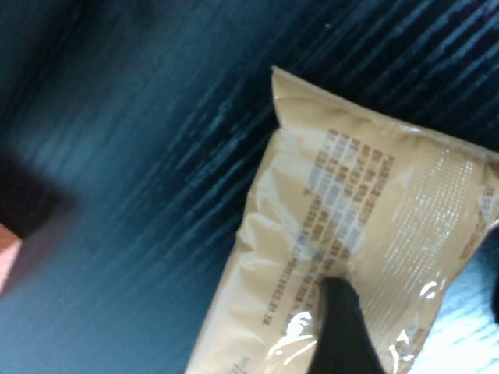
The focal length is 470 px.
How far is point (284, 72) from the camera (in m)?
0.11
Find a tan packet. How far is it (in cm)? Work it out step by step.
Pixel: (350, 218)
Edge pixels: (242, 223), (449, 283)
Size in the image = sqrt((449 - 242)**2 + (283 - 223)**2) = 216 px
Real size ~ 5.1 cm
Distance from the camera = focal length * real size / size in the image = 470 * 5.1 / 216 = 11.1 cm
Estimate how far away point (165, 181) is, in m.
0.13
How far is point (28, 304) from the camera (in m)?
0.16
